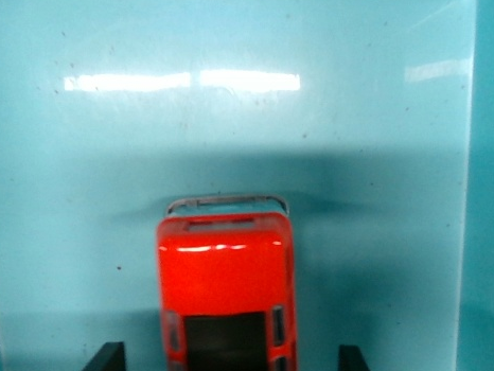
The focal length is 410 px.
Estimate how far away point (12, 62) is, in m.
0.17
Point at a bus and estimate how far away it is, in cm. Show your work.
Location: (227, 293)
Opposite edges: (162, 333), (295, 328)
Apparent span = sqrt((295 - 162)**2 + (333 - 328)**2) = 133 px
Physical span ~ 4.6 cm
Distance from the camera = focal length * physical span / apparent span = 410 * 4.6 / 133 = 14.2 cm
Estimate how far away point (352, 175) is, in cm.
18.0
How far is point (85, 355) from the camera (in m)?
0.19
